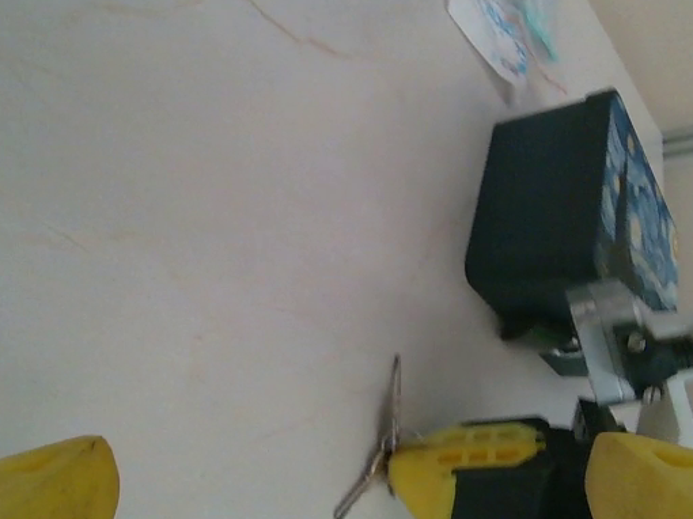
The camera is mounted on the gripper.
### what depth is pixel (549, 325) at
The camera is 31.9 centimetres from pixel (549, 325).

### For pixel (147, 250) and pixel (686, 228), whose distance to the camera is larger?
It would be pixel (686, 228).

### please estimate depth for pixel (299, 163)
It's roughly 22.1 centimetres from the lens.

